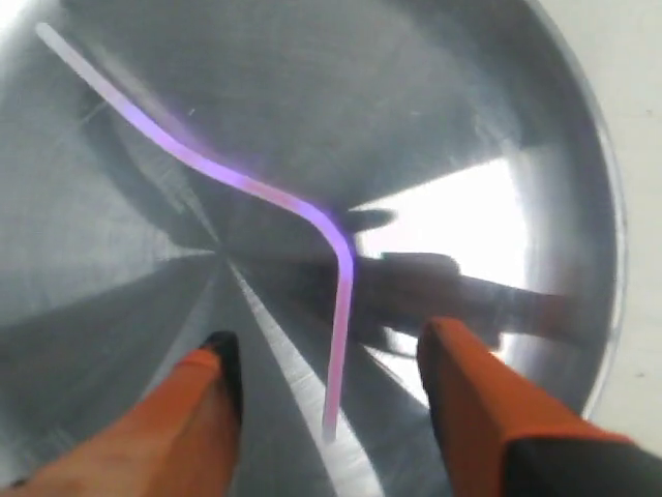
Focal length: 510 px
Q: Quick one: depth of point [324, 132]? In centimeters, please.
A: About 18.7 cm
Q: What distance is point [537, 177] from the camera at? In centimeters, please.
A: About 17.2 cm
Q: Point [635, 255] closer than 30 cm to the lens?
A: Yes
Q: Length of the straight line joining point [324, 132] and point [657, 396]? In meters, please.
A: About 0.147 m
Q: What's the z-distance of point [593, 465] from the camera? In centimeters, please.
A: About 6.6 cm
